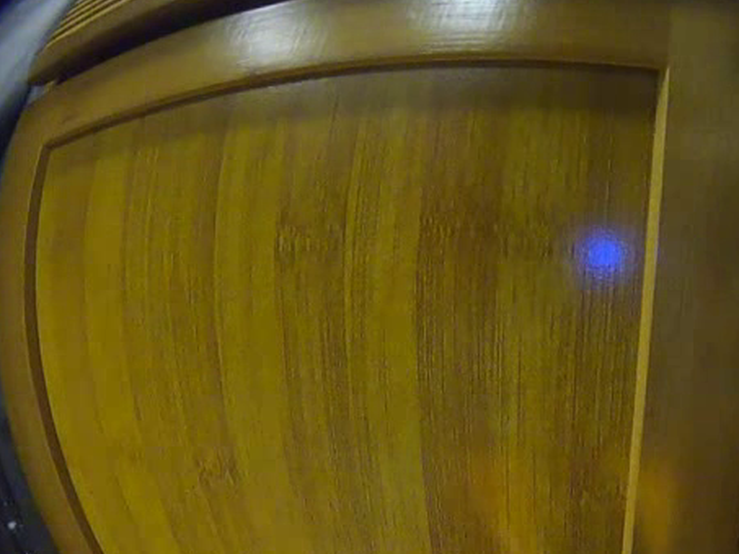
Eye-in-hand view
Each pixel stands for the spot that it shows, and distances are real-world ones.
What distance is there between pixel (199, 382) and pixel (648, 142)? Tell me briefly.

Estimated: 0.134 m.

I'd like the distance from the camera to pixel (438, 281). Tell me briefly.

Maybe 0.120 m.

Please tell me the depth of pixel (648, 142) as seen from the camera. Tell me briefly.

It's about 0.105 m away.

Need the farther of pixel (199, 382) and pixel (475, 74) from the camera. Tell me briefly.

Pixel (199, 382), it's more distant.

What's the camera depth reading for pixel (302, 217)? Tell me briefly.

I'd say 0.128 m.

